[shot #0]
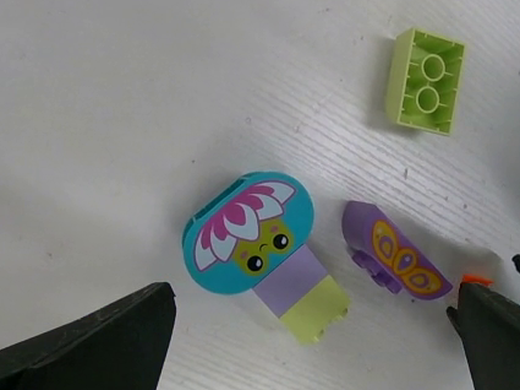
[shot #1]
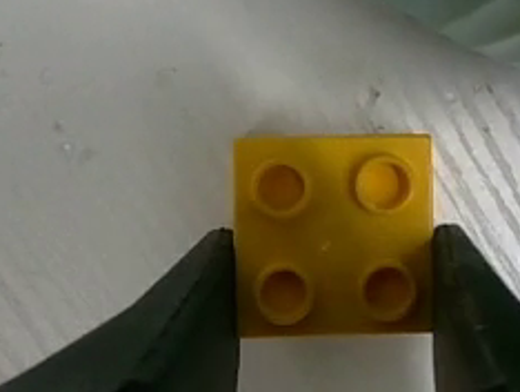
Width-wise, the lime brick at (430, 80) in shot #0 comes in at 1.4 inches.
